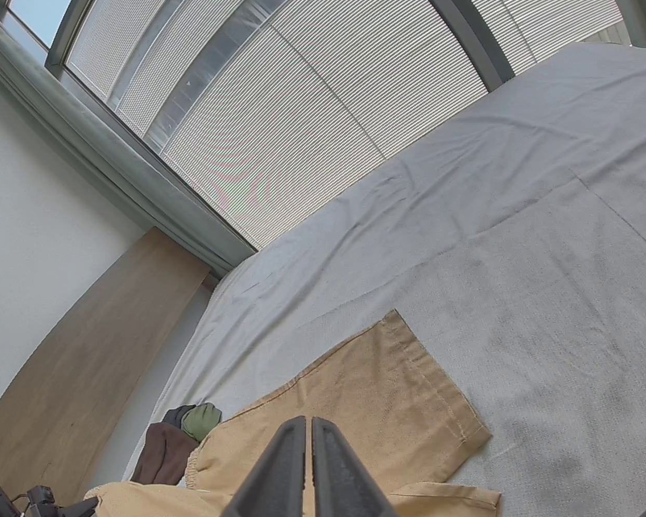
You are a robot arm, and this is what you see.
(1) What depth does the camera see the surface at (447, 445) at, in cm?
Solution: 21.3 cm
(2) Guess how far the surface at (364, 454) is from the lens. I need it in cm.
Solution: 26.2 cm
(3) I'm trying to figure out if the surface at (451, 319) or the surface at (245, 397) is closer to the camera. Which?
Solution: The surface at (451, 319)
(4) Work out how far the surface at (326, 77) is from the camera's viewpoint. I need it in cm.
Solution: 96.5 cm
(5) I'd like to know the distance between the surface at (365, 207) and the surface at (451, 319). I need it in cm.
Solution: 52.0 cm
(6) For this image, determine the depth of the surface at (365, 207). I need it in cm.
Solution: 79.6 cm
